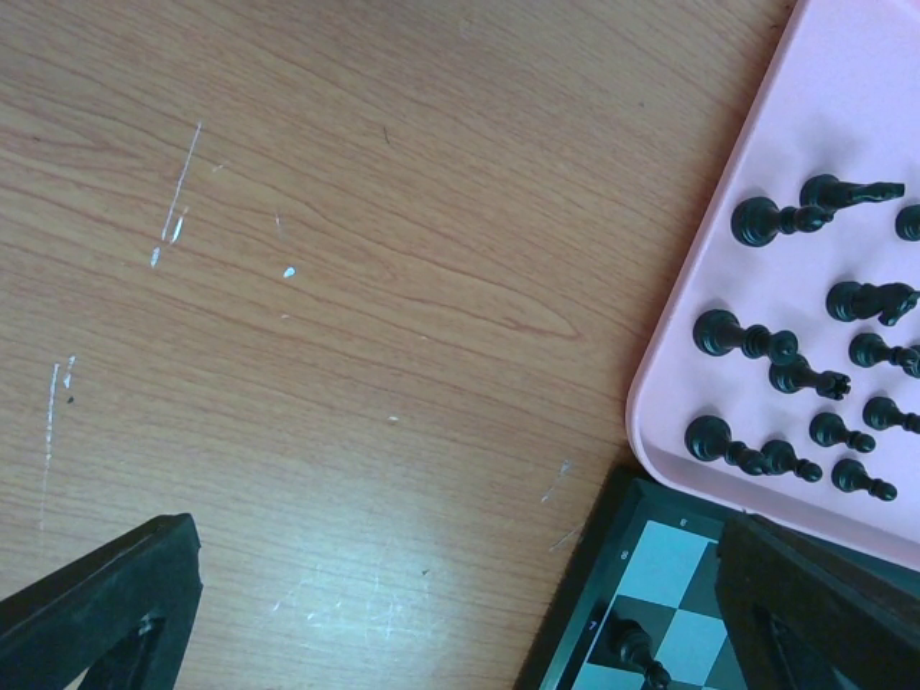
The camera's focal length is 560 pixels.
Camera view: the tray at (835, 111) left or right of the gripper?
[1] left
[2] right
2
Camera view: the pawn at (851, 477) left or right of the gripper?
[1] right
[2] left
1
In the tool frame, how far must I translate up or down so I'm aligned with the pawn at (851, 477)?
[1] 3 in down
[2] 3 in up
1
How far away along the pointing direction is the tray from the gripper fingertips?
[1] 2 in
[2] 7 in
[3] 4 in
2
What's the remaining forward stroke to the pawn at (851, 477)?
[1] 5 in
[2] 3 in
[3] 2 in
1
